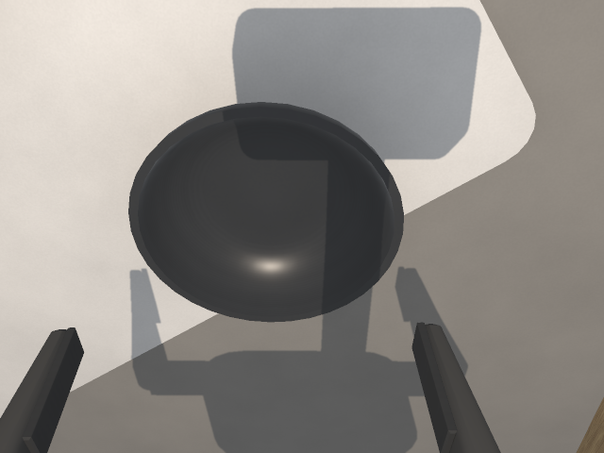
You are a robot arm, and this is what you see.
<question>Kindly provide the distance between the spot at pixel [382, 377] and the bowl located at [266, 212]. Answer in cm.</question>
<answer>12.3</answer>
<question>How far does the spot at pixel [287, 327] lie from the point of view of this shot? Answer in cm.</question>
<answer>24.2</answer>
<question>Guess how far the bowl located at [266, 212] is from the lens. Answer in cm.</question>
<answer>19.2</answer>
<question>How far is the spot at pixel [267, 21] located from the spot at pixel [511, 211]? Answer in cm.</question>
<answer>11.4</answer>
